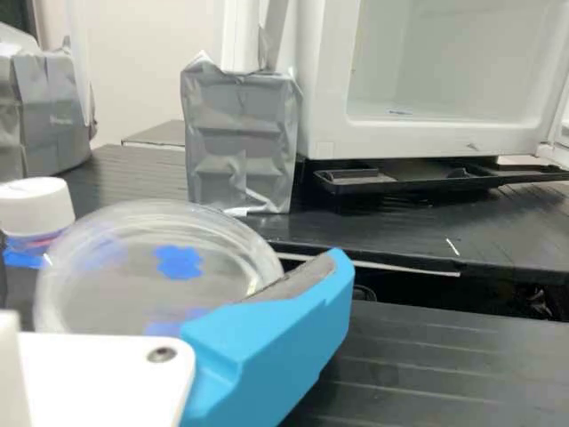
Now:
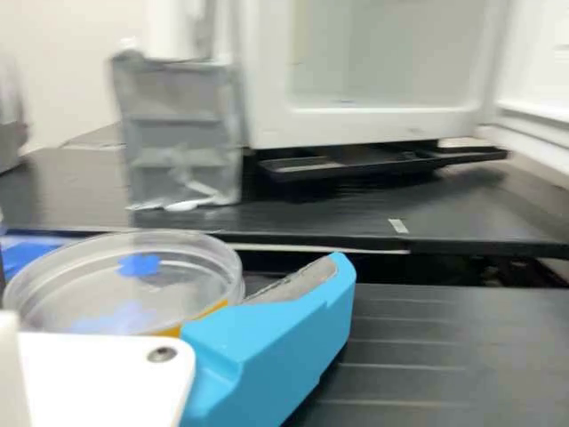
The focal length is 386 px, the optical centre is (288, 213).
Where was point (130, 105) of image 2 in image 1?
[196, 114]
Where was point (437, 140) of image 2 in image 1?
[496, 157]
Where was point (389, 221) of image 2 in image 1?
[443, 241]
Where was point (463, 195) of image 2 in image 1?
[522, 218]
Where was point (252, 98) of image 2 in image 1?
[311, 110]
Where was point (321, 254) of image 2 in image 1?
[372, 271]
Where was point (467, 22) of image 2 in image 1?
[536, 36]
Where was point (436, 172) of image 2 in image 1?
[493, 191]
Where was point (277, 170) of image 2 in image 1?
[332, 181]
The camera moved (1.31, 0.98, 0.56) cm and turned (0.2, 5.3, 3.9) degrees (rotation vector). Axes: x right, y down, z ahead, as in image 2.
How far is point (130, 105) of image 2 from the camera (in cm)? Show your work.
Match in image 1: (196, 114)
Lens distortion: small
Without the rotation = (196, 114) rotated by (-0.2, -5.3, -3.9) degrees = (151, 121)
Shift in x = 151 - 130 = 21 px
Pixels from centre = 151 - 288 = -137 px
Depth = (focal length × move right - pixels from centre × move ahead) / shift = (386 × 1.31 - (-137) × 0.56) / 21 = (505.66 - (-76.72)) / 21 = 582.38 / 21 = 27.7 cm
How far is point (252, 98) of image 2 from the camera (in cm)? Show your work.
Match in image 1: (311, 110)
Lens distortion: small
Without the rotation = (311, 110) rotated by (-0.2, -5.3, -3.9) degrees = (268, 111)
Shift in x = 268 - 252 = 16 px
Pixels from centre = 268 - 288 = -20 px
Depth = (focal length × move right - pixels from centre × move ahead) / shift = (386 × 1.31 - (-20) × 0.56) / 16 = (505.66 - (-11.2)) / 16 = 516.86 / 16 = 32.3 cm
